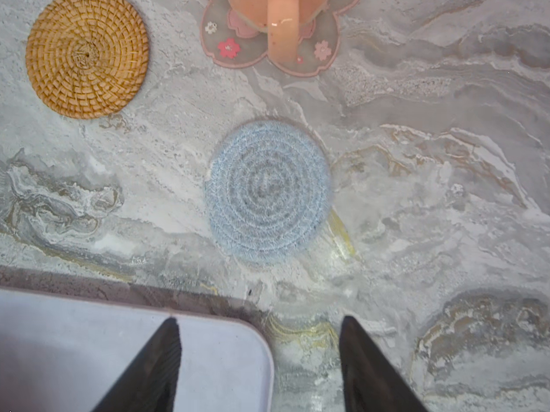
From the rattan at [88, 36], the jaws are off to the right as seen in the photo.
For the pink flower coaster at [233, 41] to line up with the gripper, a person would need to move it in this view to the right.
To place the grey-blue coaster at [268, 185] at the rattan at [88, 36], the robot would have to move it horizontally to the left in the image.
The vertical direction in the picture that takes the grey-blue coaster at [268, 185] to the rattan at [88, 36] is up.
